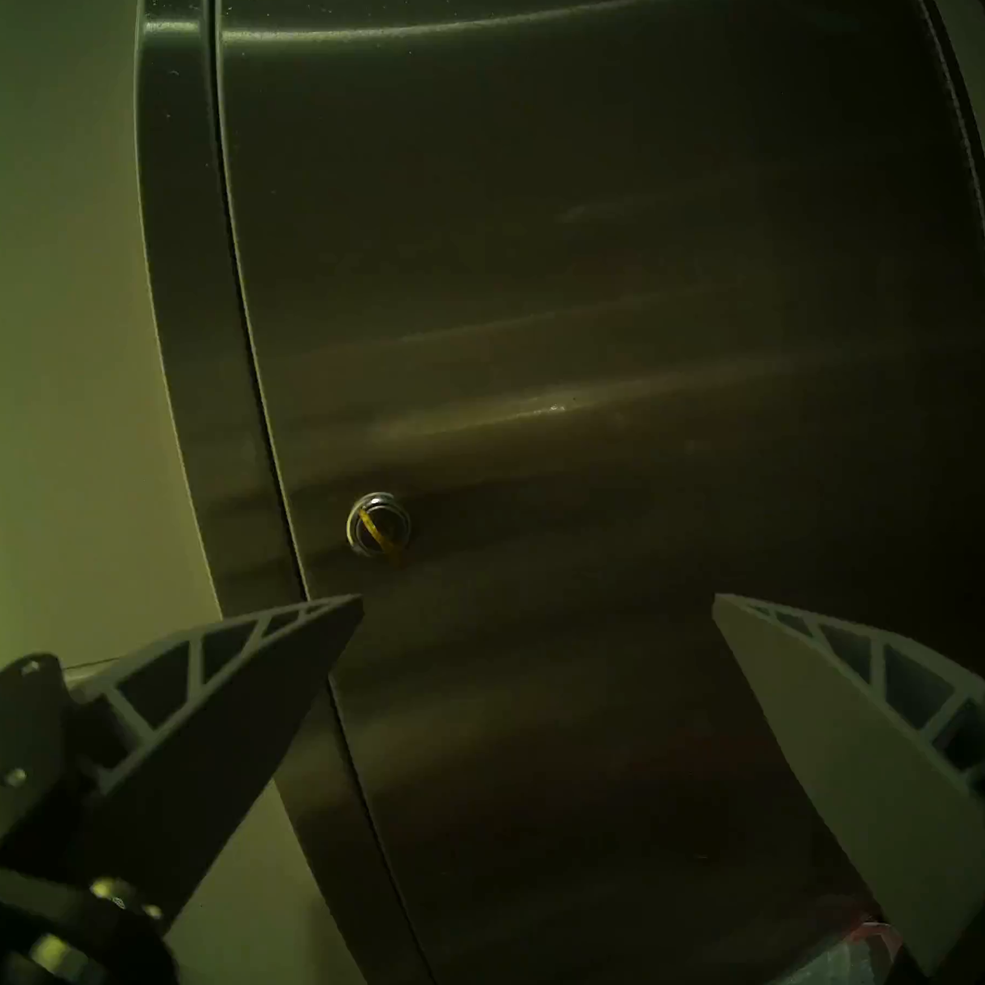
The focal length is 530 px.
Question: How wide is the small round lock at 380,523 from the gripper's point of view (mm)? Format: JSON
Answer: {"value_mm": 20}

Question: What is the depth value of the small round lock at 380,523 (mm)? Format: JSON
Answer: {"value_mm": 163}

